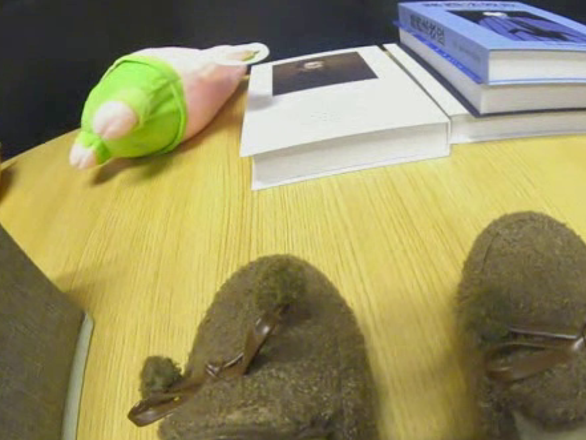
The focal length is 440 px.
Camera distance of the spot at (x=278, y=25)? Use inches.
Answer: 24.7 in
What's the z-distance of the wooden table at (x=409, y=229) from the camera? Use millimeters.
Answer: 269 mm
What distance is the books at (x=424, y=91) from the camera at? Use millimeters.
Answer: 376 mm
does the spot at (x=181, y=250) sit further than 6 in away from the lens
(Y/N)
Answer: Y
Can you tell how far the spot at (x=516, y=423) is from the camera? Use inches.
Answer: 4.1 in
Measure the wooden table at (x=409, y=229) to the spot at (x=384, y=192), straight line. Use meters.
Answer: 0.047 m
